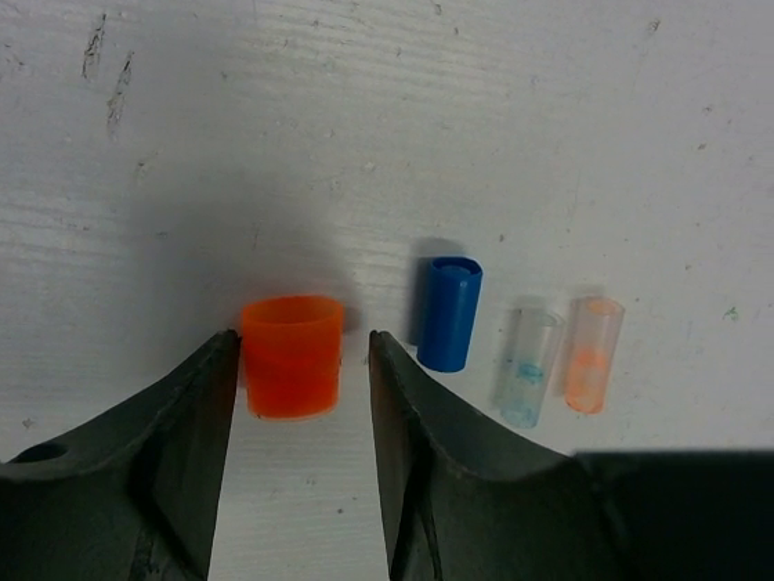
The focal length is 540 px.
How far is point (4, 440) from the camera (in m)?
0.144
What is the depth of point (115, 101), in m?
0.123
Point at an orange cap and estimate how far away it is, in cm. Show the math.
Position in the image: (293, 332)
Edge pixels: (293, 296), (293, 418)
Size in the image = 418 − 296 = 122 px
Actual size ≈ 3.3 cm
Distance = focal length × actual size ÷ size in the image = 540 × 3.3 ÷ 122 = 14.6 cm
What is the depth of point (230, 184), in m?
0.136
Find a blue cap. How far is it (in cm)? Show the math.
Position in the image: (456, 275)
Edge pixels: (441, 371), (458, 258)
Size in the image = √((458 − 441)² + (371 − 258)²) = 114 px
Actual size ≈ 3.3 cm
Distance = focal length × actual size ÷ size in the image = 540 × 3.3 ÷ 114 = 15.6 cm
